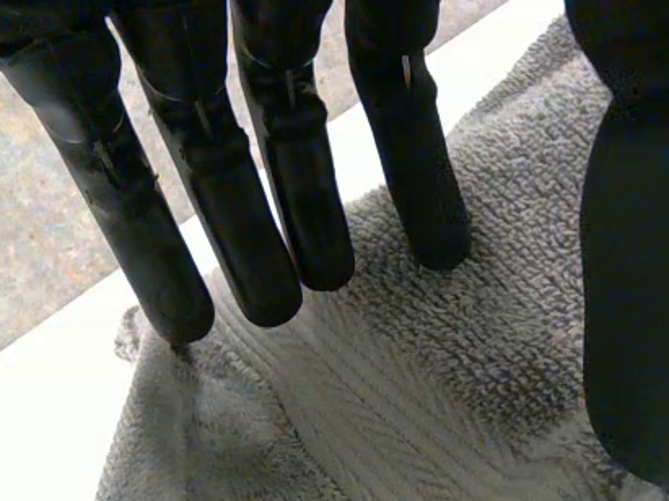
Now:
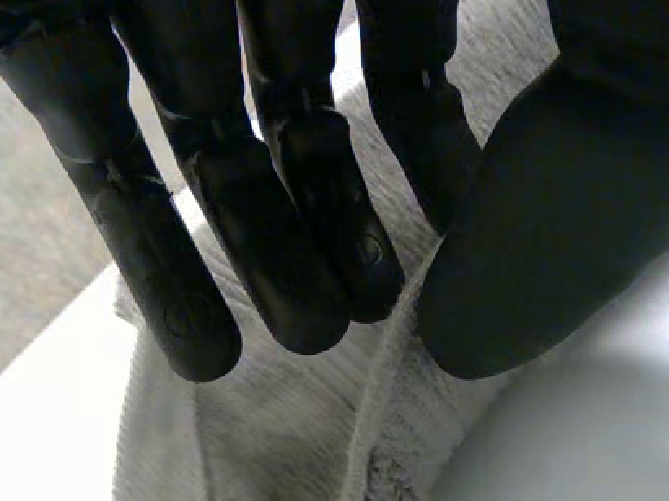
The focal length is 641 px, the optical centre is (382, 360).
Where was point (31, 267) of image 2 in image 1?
[64, 242]
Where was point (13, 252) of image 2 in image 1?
[50, 225]
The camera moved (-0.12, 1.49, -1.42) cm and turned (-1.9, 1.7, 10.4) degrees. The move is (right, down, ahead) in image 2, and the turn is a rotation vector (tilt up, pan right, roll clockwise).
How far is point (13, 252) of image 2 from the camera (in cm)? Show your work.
Same point in image 1: (50, 225)
Lens distortion: small
Corrected for the turn = (50, 225) rotated by (1.9, -1.7, -10.4) degrees = (2, 266)
Disparity in y = 266 - 252 = 14 px
Pixels from centre = 266 - 360 = -94 px
Depth = (focal length * move down - pixels from centre * move ahead) / disparity = (641 * 1.49 - (-94) * (-1.42)) / 14 = (955.09 - 133.48) / 14 = 821.61 / 14 = 58.7 cm
